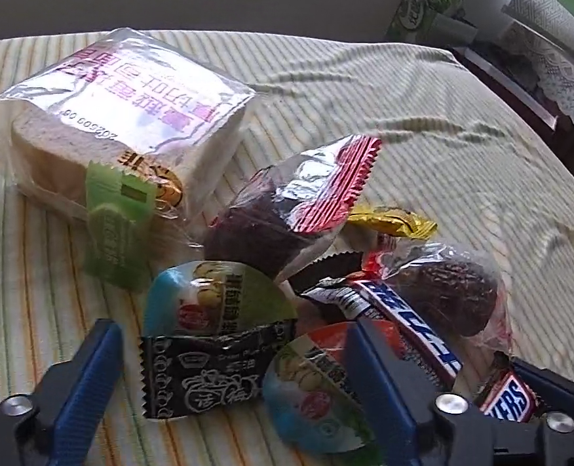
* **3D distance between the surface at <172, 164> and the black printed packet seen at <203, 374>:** 0.071 meters
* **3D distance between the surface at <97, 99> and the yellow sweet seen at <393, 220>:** 0.132 meters
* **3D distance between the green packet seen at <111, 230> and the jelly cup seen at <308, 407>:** 0.083 meters
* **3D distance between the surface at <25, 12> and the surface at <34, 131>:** 0.591 meters
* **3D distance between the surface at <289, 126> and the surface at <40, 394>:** 0.199 meters
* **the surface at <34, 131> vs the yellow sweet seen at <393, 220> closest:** the surface at <34, 131>
